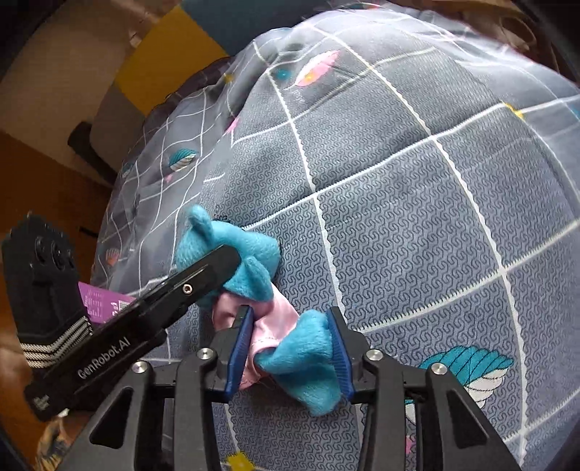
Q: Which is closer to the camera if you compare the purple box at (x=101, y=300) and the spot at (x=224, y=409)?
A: Closer: the spot at (x=224, y=409)
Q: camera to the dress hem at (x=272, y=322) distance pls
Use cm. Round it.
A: Maybe 12 centimeters.
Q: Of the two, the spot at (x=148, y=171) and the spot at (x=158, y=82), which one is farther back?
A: The spot at (x=158, y=82) sits farther back.
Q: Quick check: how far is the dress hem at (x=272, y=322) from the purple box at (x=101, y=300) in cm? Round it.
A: Estimated: 28 centimeters.
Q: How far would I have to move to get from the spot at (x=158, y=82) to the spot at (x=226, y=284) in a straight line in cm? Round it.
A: Estimated: 80 centimeters.
